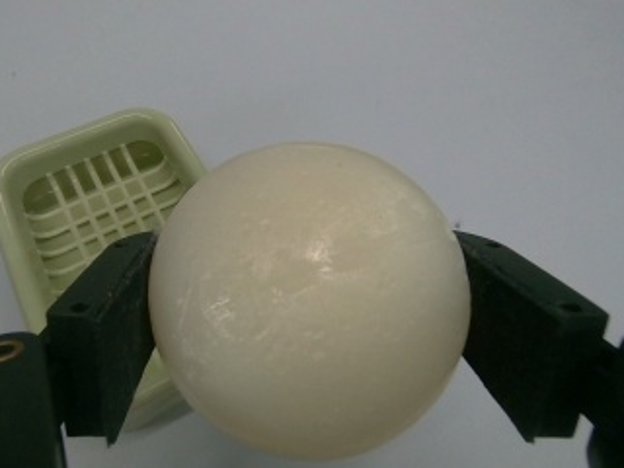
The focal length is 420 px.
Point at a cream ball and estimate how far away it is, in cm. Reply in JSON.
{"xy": [311, 295], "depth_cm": 7.1}
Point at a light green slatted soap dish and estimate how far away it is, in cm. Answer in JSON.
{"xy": [86, 188], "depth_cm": 20.0}
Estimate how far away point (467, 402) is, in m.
0.17
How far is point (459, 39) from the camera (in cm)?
27.9
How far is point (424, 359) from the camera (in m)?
0.07
